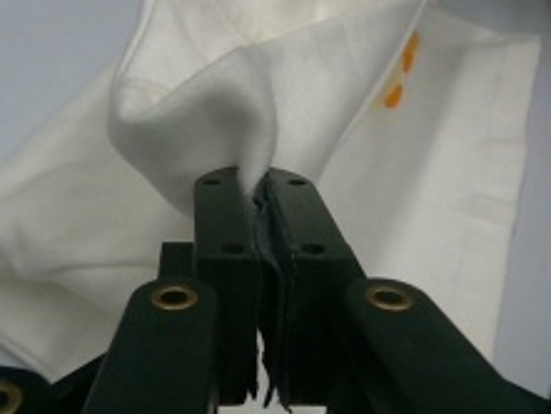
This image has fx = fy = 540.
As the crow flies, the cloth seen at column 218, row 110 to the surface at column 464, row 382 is 7.3 cm.
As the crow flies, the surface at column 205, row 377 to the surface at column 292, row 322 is 2.6 cm.
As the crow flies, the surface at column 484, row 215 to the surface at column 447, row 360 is 17.6 cm.
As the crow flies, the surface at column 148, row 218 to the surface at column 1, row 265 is 5.0 cm.
